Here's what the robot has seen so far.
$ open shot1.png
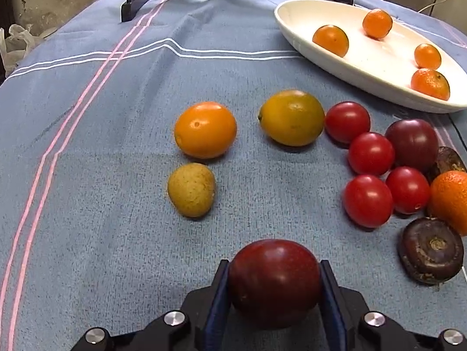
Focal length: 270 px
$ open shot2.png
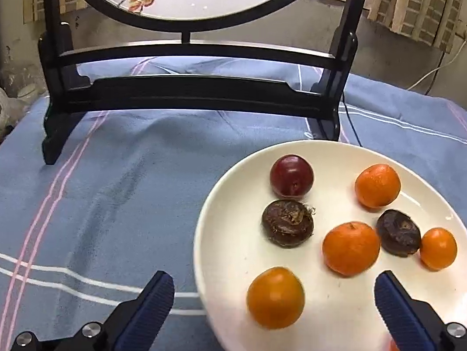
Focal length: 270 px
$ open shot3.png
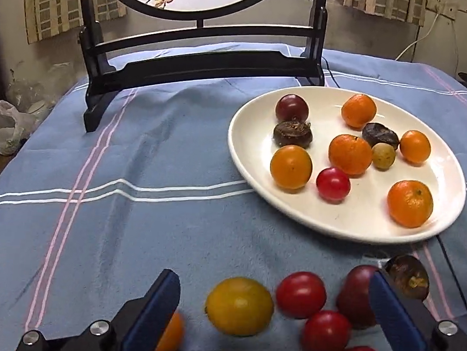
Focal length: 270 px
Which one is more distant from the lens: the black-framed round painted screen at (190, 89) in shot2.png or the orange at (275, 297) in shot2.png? the black-framed round painted screen
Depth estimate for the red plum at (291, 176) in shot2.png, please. 22.6cm
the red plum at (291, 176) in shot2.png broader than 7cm no
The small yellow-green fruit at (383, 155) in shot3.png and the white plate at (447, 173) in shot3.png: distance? 8.4cm
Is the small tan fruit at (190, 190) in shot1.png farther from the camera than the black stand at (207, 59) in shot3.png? no
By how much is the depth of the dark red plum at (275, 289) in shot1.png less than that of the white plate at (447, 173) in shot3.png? 16.8cm
